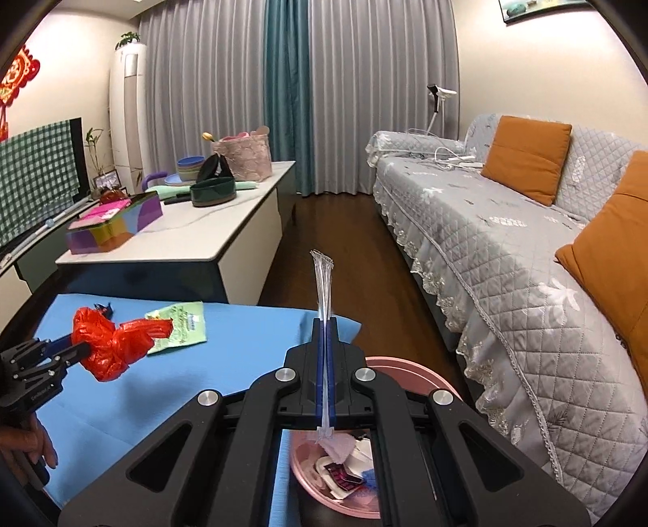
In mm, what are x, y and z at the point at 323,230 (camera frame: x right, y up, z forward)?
(-4, 223, 1518)

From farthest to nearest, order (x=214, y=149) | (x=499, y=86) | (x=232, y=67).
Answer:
(x=232, y=67), (x=499, y=86), (x=214, y=149)

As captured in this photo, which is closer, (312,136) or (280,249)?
(280,249)

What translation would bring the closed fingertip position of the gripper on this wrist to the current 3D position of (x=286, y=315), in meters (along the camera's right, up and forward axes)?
(-0.064, -0.047, 0.283)

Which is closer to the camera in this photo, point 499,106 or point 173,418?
point 173,418

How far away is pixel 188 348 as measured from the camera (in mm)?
339

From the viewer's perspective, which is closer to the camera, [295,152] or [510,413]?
[510,413]

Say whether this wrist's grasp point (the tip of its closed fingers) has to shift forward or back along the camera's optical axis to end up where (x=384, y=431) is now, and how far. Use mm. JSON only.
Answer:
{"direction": "back", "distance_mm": 75}

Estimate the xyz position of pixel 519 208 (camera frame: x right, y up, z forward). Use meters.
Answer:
(0.637, 0.188, 0.613)

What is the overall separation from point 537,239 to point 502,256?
154mm

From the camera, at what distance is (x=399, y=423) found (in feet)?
0.18

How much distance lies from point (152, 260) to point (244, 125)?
1941 mm

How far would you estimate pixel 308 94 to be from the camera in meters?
1.72

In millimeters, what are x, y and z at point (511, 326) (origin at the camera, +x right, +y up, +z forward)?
(332, -106, 339)

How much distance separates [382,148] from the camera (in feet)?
4.83

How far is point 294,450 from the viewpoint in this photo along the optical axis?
0.24m

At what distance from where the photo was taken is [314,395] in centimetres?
7.4

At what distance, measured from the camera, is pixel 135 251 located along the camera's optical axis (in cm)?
41.4

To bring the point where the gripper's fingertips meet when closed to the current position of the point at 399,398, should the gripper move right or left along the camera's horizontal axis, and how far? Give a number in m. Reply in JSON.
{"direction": "right", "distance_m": 0.022}

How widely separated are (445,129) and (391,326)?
190.7 cm

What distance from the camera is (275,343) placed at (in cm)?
35.7

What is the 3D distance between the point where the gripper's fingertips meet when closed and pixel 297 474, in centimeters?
21.8

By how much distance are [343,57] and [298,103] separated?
0.59 m

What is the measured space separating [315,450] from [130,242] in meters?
0.60

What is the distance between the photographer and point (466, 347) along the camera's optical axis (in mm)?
482

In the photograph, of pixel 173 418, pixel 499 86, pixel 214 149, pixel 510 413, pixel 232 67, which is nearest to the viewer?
pixel 173 418

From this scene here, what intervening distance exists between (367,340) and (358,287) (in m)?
0.28
